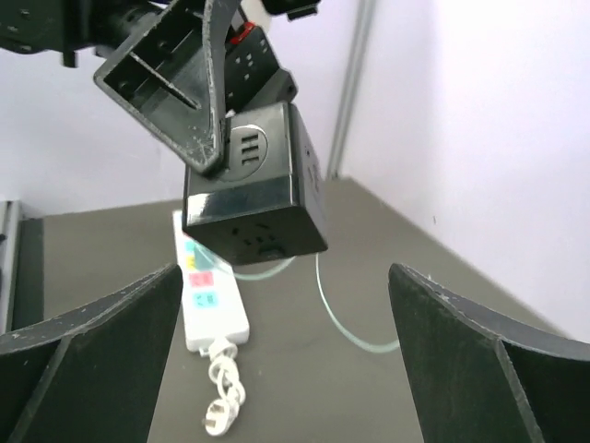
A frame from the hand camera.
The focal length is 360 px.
Q1. What's the camera's distance to point <100, 338>? Tell me briefly.
A1. The estimated depth of point <100, 338> from the camera is 8.5 centimeters.

Q2. What's the camera's distance to point <207, 221>? Tell me briefly.
A2. The estimated depth of point <207, 221> from the camera is 16.3 centimeters.

Q3. What's the camera's distance to point <85, 413>? Tell me briefly.
A3. The estimated depth of point <85, 413> from the camera is 7.9 centimeters.

Q4. What's the camera's distance to point <407, 55>? Tell me briefly.
A4. The estimated depth of point <407, 55> from the camera is 77.1 centimeters.

Q5. What's the camera's distance to point <21, 258>? Tell me briefly.
A5. The estimated depth of point <21, 258> from the camera is 55.5 centimeters.

Q6. What's the camera's distance to point <514, 257>? Tell me briefly.
A6. The estimated depth of point <514, 257> from the camera is 64.6 centimeters.

Q7. In this picture, how far from the camera is point <195, 321>? Tell me briefly.
A7. The camera is separated from point <195, 321> by 46.7 centimeters.

